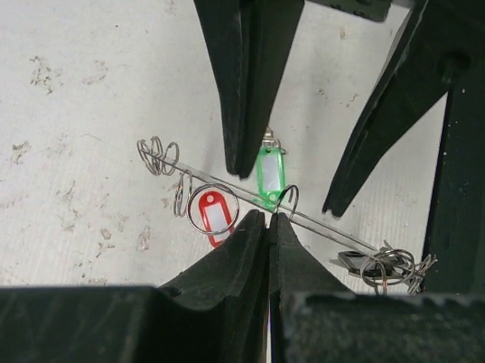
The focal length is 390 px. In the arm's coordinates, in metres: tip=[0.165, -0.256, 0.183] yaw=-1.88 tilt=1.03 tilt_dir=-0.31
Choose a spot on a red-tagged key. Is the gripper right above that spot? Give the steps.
Red-tagged key: pixel (213, 209)
Spot straight below the gripper: (279, 226)
Gap right in the image ≈ -0.054 m
Gap up in the image ≈ 0.014 m
Image right, in the arm's axes = (cos(yaw), sin(yaw)) = (cos(-1.88), sin(-1.88)) = (-0.304, -0.953)
Image up, in the arm's axes = (-sin(yaw), cos(yaw)) = (0.953, -0.304)
Move = gap right × image right + gap up × image up = -0.054 × (-0.304, -0.953) + 0.014 × (0.953, -0.304) = (0.030, 0.047) m
New position = tip + move = (0.165, -0.256) + (0.030, 0.047) = (0.195, -0.209) m
Length of the move = √(0.030² + 0.047²) = 0.056 m
Lined up (within 0.02 m)? 0.056 ≥ 0.02, so no
